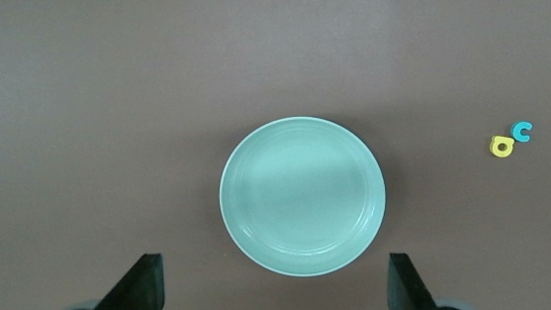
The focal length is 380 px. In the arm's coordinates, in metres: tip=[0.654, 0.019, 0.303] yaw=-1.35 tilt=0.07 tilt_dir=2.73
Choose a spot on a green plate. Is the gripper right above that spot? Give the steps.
Green plate: at (303, 194)
Where the gripper would land: (303, 132)
Gap right in the picture ≈ -0.002 m
Gap up in the picture ≈ -0.079 m
Picture right, in the arm's axes = (cos(yaw), sin(yaw)) = (cos(-1.35), sin(-1.35)) = (0.219, -0.976)
Picture up, in the arm's axes = (-sin(yaw), cos(yaw)) = (0.976, 0.219)
Move = gap right × picture right + gap up × picture up = -0.002 × (0.219, -0.976) + (-0.079) × (0.976, 0.219) = (-0.078, -0.015) m
New position = tip + move = (0.654, 0.019) + (-0.078, -0.015) = (0.576, 0.004) m
Length of the move = √((-0.078)² + (-0.015)²) = 0.079 m
Lined up (within 0.02 m)? 0.079 ≥ 0.02, so no
